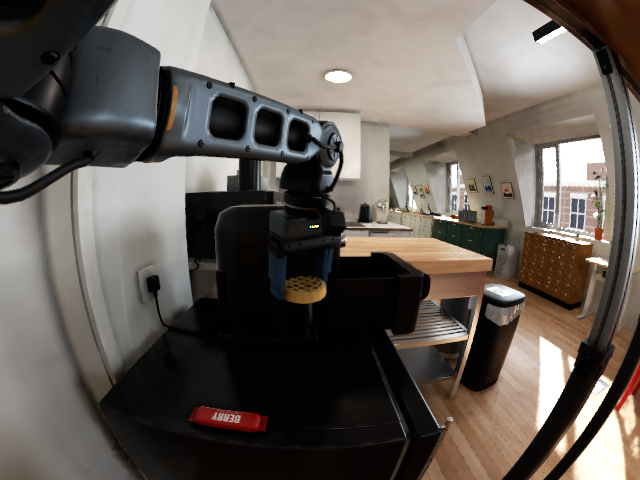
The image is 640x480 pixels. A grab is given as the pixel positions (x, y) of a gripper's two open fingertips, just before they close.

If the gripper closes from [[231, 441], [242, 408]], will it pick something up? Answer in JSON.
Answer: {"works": true}

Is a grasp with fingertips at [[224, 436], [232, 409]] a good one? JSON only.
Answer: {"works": true}

